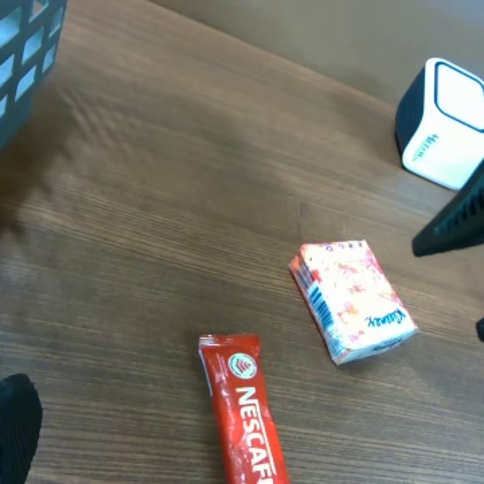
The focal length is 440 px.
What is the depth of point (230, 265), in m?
0.278
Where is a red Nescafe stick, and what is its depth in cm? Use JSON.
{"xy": [254, 463], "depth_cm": 18.8}
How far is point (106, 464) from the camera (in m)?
0.178
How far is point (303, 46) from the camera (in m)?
0.547
